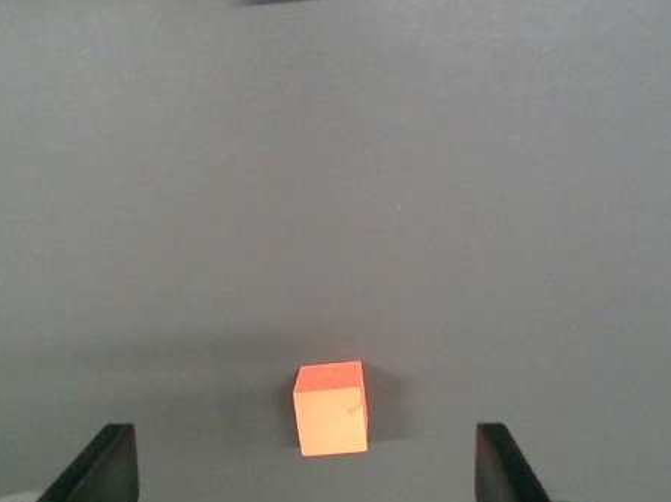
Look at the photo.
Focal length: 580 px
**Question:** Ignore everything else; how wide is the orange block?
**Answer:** About 64 millimeters.

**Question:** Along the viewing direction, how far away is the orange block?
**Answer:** About 510 millimeters.

